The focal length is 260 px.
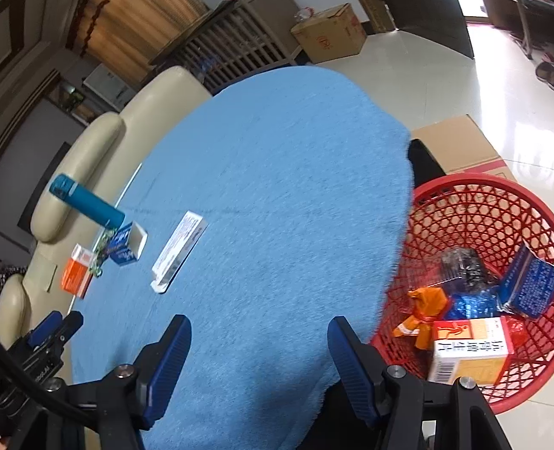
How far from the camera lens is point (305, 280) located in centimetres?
22.0

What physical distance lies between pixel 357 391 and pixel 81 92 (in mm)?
5265

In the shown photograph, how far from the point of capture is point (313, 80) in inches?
16.52

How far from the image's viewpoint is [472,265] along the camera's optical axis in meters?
0.26

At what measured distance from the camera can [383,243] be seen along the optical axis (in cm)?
20.9

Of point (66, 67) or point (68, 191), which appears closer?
point (68, 191)

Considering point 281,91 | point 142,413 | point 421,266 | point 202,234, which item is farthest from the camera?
point 281,91

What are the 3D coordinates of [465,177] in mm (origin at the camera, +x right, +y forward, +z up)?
(205, 227, 56)

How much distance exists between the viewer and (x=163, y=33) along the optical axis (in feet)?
7.95

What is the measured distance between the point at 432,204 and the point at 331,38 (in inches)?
79.14

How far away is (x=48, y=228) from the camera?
24.07 inches

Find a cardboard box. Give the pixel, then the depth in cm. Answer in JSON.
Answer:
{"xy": [460, 145], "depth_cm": 37.9}

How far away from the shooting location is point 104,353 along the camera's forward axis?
34.3cm

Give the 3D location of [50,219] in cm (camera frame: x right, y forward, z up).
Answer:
(-72.7, 61.0, 4.0)

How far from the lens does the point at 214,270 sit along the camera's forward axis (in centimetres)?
29.2

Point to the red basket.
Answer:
(507,214)

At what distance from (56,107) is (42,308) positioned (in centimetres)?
442.8

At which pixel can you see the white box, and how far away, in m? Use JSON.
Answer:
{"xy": [178, 244], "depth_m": 0.335}

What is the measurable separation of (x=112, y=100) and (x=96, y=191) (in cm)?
404.4

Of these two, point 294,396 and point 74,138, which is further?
point 74,138
